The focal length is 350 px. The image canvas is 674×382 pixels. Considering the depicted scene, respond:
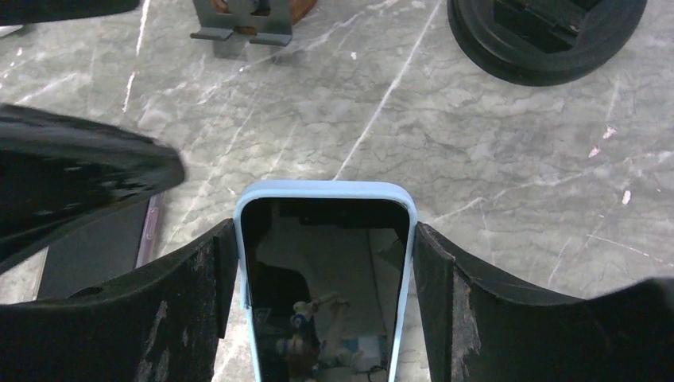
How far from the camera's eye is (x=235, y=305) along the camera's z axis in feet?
0.74

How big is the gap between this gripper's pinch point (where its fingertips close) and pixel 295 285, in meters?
0.03

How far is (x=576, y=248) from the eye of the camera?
0.20 m

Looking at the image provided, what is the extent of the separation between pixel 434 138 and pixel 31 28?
320 mm

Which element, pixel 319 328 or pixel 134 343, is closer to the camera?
pixel 134 343

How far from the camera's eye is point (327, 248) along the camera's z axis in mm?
143

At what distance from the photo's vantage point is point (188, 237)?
0.771ft

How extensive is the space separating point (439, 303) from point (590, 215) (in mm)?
155

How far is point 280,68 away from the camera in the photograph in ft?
0.78

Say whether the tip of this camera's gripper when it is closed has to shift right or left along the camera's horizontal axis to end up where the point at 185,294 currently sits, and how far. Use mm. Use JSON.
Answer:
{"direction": "left", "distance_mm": 36}

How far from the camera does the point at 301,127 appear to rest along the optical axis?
232 millimetres

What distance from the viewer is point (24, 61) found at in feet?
0.87

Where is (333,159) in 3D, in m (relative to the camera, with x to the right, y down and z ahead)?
(-0.006, -0.020, 0.227)

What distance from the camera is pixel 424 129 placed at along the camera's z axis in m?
0.22

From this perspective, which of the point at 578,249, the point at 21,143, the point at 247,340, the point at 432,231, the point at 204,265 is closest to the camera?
the point at 21,143

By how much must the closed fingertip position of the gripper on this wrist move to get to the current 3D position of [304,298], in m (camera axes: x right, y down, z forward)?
(-0.011, 0.030, 0.003)

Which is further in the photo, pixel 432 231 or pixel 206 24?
pixel 206 24

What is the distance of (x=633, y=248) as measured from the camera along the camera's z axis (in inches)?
7.82

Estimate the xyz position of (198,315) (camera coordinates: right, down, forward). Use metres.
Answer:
(-0.041, 0.036, 0.098)

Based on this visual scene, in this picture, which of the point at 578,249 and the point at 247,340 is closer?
the point at 578,249

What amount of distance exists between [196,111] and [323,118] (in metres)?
0.09

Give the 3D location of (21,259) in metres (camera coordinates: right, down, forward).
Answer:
(-0.075, 0.016, 0.080)

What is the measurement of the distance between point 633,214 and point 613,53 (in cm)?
9.5

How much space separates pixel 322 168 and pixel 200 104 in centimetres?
10.0

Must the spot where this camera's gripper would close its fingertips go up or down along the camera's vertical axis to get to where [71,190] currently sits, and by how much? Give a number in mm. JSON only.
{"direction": "up", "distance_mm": 18}

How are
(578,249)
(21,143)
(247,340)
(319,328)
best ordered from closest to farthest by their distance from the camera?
1. (21,143)
2. (319,328)
3. (578,249)
4. (247,340)

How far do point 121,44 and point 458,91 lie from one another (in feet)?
0.81
